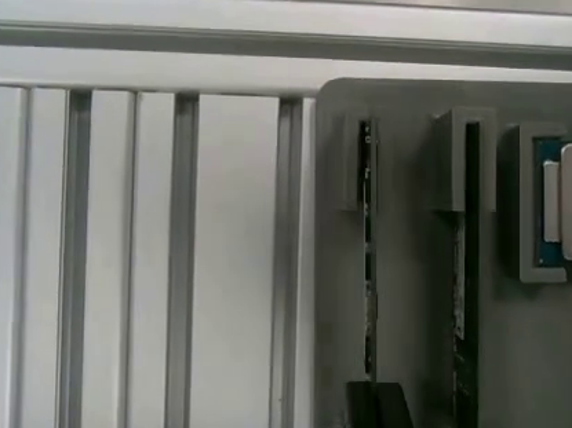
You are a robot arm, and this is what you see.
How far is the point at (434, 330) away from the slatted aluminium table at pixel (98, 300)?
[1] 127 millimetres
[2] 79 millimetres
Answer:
[1]
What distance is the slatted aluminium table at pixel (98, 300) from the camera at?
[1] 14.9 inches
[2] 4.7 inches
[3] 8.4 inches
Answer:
[3]
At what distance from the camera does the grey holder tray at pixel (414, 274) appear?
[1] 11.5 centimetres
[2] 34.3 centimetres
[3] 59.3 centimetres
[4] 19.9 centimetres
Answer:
[4]
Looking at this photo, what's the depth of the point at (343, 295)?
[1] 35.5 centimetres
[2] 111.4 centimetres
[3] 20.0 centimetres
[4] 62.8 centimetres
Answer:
[3]
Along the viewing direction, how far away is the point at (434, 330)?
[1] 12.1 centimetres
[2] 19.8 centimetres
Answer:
[2]
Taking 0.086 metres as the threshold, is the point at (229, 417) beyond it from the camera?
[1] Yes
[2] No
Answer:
[1]
